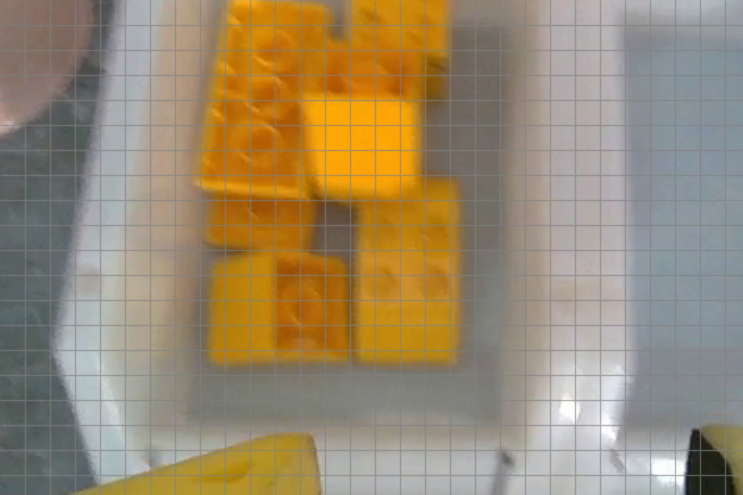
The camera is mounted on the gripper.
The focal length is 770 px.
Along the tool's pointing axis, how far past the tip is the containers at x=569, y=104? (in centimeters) Roughly 12.2 cm
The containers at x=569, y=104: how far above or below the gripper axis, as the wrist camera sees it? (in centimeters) 0.3 cm up
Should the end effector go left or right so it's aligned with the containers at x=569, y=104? Right
